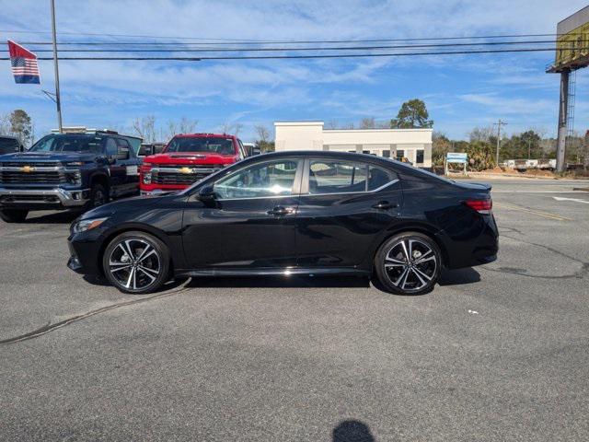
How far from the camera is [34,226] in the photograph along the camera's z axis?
9.99 metres

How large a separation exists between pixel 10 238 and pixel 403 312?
769 centimetres

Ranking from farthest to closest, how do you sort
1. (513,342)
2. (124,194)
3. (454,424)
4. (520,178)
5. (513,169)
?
(513,169), (520,178), (124,194), (513,342), (454,424)

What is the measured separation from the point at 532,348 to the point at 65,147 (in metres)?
10.9

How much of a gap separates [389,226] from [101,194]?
8.16 metres

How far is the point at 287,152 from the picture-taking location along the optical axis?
5.11 metres

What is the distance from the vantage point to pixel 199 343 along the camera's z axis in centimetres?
378

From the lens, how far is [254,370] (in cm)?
330

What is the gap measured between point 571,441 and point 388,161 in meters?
3.37

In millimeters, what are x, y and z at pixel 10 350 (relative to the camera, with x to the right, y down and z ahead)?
(-2333, 1063, 3641)

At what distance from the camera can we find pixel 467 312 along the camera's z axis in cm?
451

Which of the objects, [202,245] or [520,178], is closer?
[202,245]

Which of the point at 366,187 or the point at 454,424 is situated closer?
the point at 454,424

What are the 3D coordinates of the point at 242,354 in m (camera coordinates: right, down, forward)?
(-0.42, 1.07, 3.57)

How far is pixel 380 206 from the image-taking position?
4.90 m

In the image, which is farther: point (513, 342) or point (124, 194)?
point (124, 194)

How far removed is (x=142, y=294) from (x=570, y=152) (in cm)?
8760

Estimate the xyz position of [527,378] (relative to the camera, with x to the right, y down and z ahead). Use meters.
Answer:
(1.68, 1.13, 3.19)

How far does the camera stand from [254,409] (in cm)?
281

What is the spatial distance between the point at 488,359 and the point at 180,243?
323cm

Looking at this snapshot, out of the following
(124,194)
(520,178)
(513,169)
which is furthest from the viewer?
(513,169)

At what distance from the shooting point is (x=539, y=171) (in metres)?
56.7

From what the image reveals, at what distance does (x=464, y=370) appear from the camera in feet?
10.8
